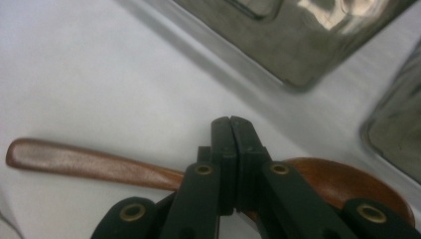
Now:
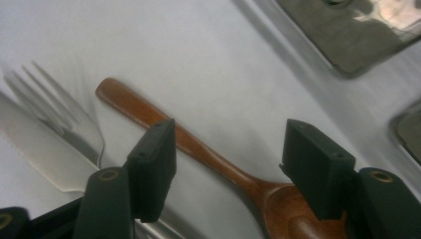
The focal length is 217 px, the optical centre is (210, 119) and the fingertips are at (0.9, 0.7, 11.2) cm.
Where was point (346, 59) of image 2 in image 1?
[294, 71]
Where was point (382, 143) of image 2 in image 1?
[357, 156]
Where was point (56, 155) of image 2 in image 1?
out of view
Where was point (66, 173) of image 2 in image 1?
out of view
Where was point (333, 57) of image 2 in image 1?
[280, 72]
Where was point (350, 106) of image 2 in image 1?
[313, 122]
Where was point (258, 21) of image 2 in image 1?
[190, 49]
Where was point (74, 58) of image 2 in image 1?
out of view
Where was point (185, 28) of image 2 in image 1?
[106, 75]
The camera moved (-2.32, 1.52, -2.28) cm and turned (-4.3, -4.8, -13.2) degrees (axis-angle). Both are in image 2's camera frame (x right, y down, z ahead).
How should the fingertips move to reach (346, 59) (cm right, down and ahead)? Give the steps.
In image 1: (294, 71)
Lens distortion: small
Corrected for the turn = (294, 71) rotated by (4.3, 4.8, 13.2) degrees = (328, 75)
Disparity in x = 328 − 346 = -18 px
Pixels from centre = 328 − 210 = 118 px
Depth = (focal length × move right − pixels from centre × move ahead) ÷ disparity = (217 × (-2.32) − 118 × (-2.28)) ÷ (-18) = (-503.44 − (-269.04)) ÷ (-18) = -234.4 ÷ (-18) = 13.0 cm
Right of the camera = (x − centre x) × depth ÷ focal length = (346 − 210) × 13.0 ÷ 217 = 8.1 cm
Down from the camera = (y − centre y) × depth ÷ focal length = (59 − 119) × 13.0 ÷ 217 = -3.6 cm
Offset = (right, down, depth) − fingertips = (8.1, -3.6, 13.0) − (0.9, 0.7, 11.2) = (7.2, -4.3, 1.8) cm
Is that point where the fingertips would close? no
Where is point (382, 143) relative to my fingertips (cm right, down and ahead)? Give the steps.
In image 1: (357, 156)
Lens distortion: small
Corrected for the turn = (357, 156) rotated by (4.3, 4.8, 13.2) degrees = (371, 177)
Disparity in y = 177 − 143 = 34 px
Pixels from centre = 177 − 119 = 58 px
Depth = (focal length × move down − pixels from centre × move ahead) ÷ disparity = (217 × 1.52 − 58 × (-2.28)) ÷ 34 = (329.84 − (-132.24)) ÷ 34 = 462.08 ÷ 34 = 13.6 cm
Right of the camera ≈ 11.0 cm
Down from the camera ≈ 1.5 cm
Offset = (right, down, depth) − fingertips = (11.0, 1.5, 13.6) − (0.9, 0.7, 11.2) = (10.1, 0.8, 2.4) cm
Is that point where the fingertips would close? no
